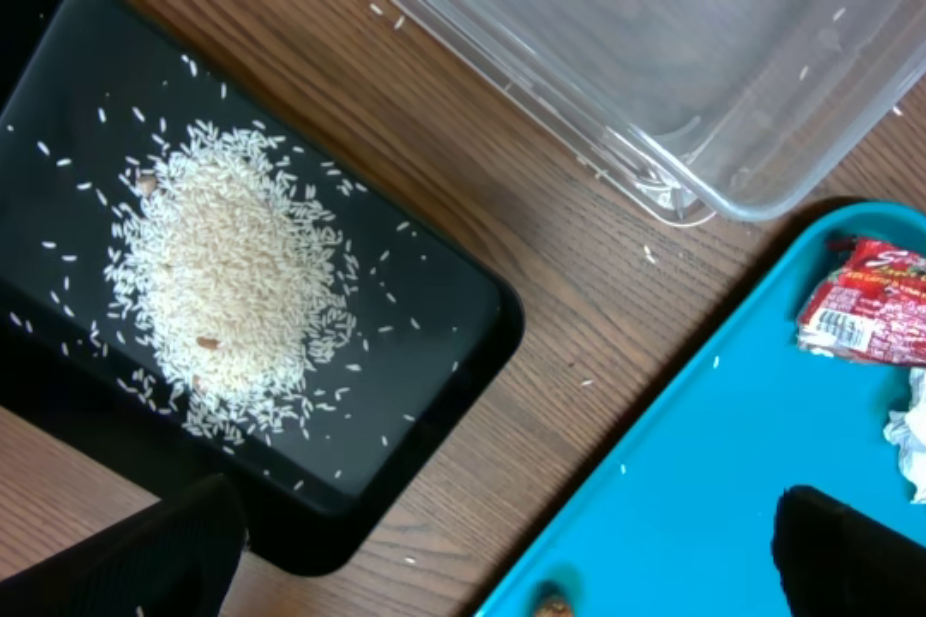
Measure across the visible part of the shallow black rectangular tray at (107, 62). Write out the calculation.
Actual size ≈ 18.9 cm
Edge pixels: (83, 449), (308, 142)
Size in pixels = √((308 - 83)² + (449 - 142)²) = 381 px
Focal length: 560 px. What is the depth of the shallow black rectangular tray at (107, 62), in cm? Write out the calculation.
Depth = focal length × actual size / size in pixels = 560 × 18.9 / 381 = 27.8 cm
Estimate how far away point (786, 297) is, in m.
0.29
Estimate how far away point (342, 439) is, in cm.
30.3
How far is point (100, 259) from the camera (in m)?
0.28
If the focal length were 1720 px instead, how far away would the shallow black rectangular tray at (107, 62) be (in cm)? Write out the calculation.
Depth = focal length × actual size / size in pixels = 1720 × 18.9 / 381 = 85.3 cm
